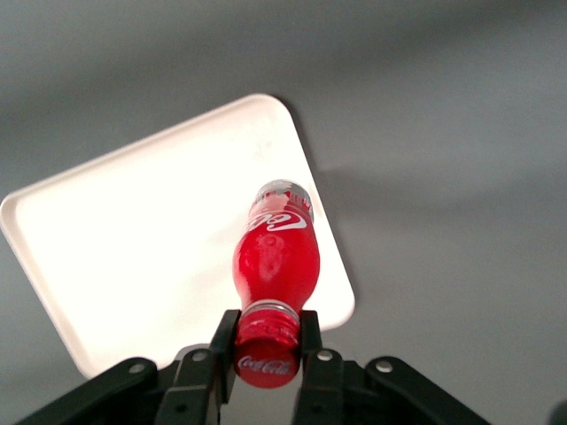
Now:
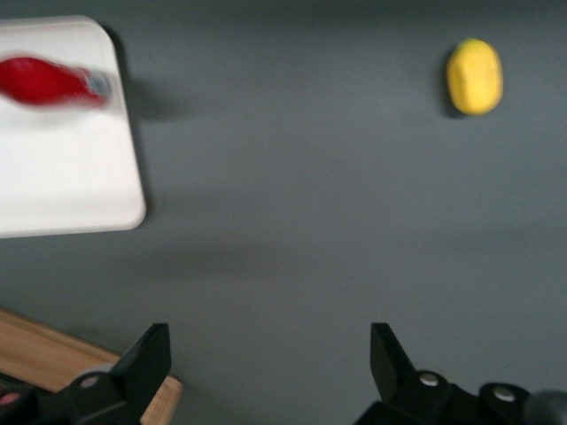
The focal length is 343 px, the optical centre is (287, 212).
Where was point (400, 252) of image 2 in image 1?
out of view
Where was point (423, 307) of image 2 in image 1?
out of view
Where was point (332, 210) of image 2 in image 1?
out of view
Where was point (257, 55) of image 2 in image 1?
[469, 68]
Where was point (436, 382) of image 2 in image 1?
on the gripper
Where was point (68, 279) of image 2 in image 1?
[274, 392]
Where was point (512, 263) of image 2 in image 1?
out of view
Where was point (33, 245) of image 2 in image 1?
hidden
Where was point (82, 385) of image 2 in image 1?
on the gripper
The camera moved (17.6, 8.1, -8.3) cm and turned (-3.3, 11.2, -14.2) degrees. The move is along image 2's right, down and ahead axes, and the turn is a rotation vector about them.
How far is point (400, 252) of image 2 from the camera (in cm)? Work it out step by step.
In image 1: out of view, so can't triangulate
Depth by eye: about 50.2 cm
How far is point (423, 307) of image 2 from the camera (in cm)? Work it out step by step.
In image 1: out of view, so can't triangulate
Depth by eye: about 52.9 cm
